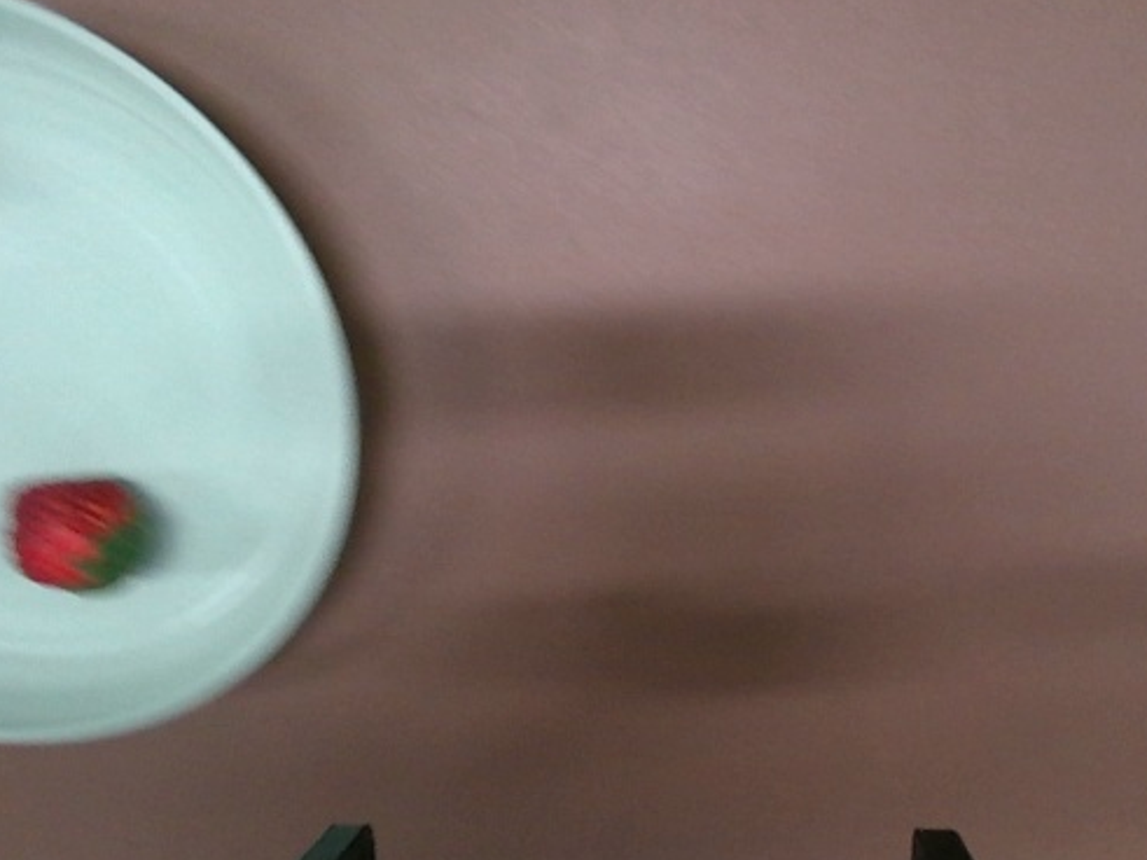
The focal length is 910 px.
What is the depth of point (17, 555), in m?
0.243
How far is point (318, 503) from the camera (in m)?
0.255
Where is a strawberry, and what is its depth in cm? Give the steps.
Position in the image: (80, 531)
Edges: (80, 480), (80, 590)
Size in the image = 590 - 480 = 110 px
Actual size ≈ 3.1 cm
Distance = focal length * actual size / size in the image = 910 * 3.1 / 110 = 25.6 cm
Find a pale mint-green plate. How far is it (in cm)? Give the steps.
Position in the image: (148, 337)
Edges: (153, 75), (153, 720)
Size in the image = 720 - 75 = 645 px
Actual size ≈ 17.6 cm
Distance = focal length * actual size / size in the image = 910 * 17.6 / 645 = 24.8 cm
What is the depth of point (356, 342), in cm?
26.0
